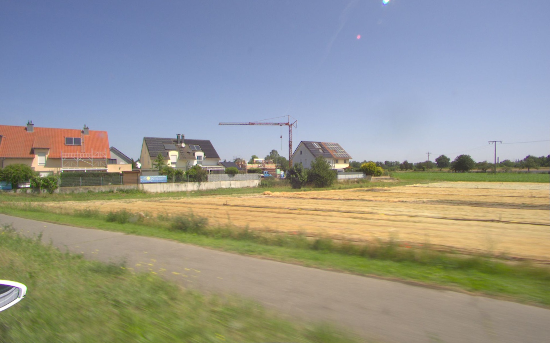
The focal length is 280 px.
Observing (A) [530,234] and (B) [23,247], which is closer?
(B) [23,247]

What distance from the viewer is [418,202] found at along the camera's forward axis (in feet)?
86.8

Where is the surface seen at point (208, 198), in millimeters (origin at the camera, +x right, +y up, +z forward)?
(-7828, -2418, 32702)

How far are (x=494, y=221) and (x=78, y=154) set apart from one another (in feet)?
182

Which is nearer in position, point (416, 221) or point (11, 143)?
point (416, 221)

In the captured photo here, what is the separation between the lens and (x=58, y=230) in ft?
33.6

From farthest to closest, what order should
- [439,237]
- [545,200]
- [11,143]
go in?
[11,143]
[545,200]
[439,237]

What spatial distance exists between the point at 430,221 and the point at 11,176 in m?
45.6

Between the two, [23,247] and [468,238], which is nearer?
[23,247]

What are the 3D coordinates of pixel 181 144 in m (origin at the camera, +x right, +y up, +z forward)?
(-20.93, 6.99, 62.66)

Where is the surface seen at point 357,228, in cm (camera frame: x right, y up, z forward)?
(339, -207, 1163)

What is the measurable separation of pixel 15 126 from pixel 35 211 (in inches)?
1742

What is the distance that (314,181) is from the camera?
59.4 m

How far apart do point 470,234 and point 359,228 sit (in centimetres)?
419

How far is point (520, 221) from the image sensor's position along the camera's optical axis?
14426 millimetres

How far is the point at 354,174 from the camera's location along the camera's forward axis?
72.3m

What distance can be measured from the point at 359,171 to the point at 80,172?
62644 mm

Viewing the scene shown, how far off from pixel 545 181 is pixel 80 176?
3628 inches

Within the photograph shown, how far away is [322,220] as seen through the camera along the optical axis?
48.2ft

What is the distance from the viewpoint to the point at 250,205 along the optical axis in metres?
23.2

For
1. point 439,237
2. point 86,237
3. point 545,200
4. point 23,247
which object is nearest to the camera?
point 23,247

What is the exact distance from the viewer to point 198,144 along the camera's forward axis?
6486 centimetres

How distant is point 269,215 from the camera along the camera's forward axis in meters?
16.4
